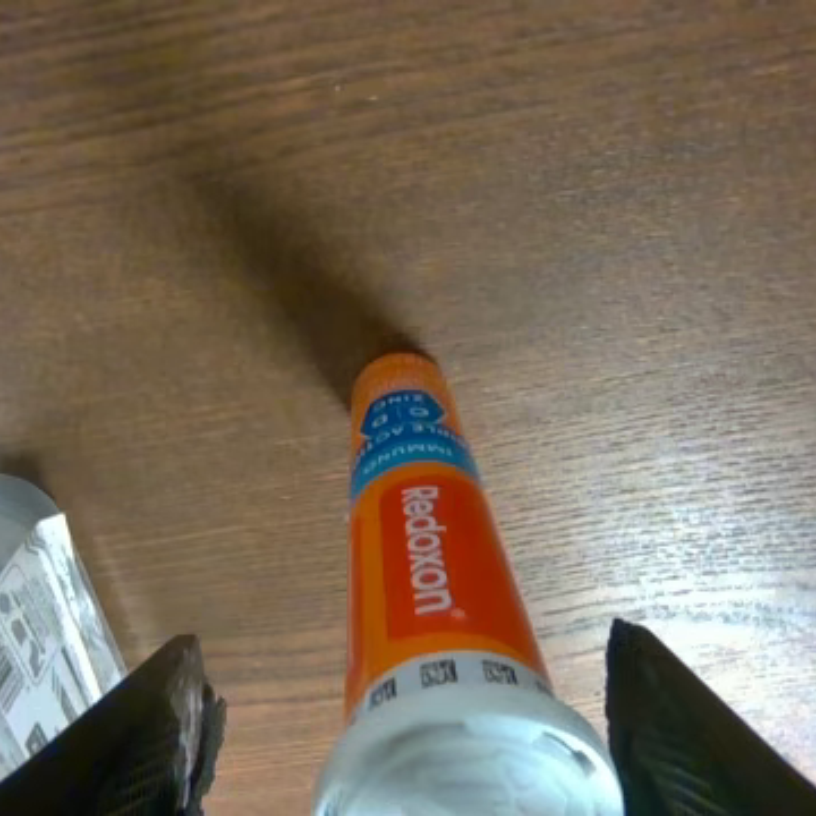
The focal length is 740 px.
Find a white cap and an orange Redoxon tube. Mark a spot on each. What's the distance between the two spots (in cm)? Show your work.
White cap: at (470, 749), depth ≈ 7.3 cm
Orange Redoxon tube: at (440, 633), depth ≈ 8.8 cm
Difference across the image ≈ 0.7 cm
Depth difference = 8.8 - 7.3 = 1.5 cm
Straight-line distance = √(difference across the image² + depth difference²) = √(0.7² + 1.5²) = 1.7 cm
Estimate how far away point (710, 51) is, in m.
0.175
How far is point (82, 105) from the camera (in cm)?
17.6
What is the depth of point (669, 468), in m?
0.215
